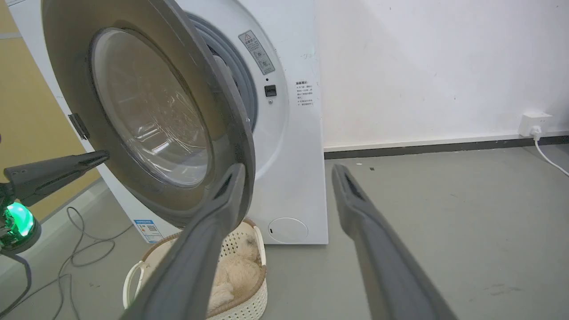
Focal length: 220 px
Q1. Is point (x=377, y=173) less than 40 cm from the camera?
A1. No

Q2. depth check: point (x=458, y=266) beyond point (x=438, y=76)?
A2. No

Q3. how far is it point (x=345, y=193) to point (x=284, y=270)
Measure in cm. Just the number.
A3. 62.1

